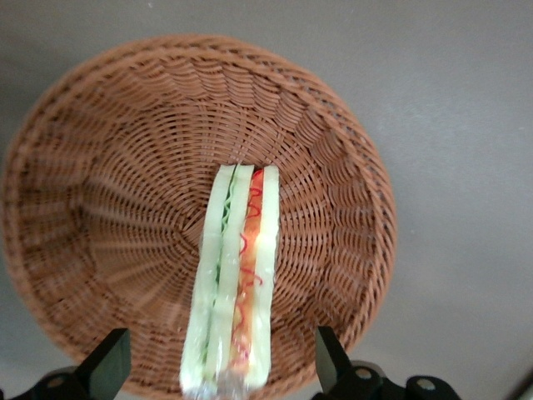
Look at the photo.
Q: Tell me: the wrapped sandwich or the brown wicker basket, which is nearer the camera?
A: The wrapped sandwich is closest.
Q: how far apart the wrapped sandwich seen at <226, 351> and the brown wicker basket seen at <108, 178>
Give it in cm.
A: It's about 17.2 centimeters.
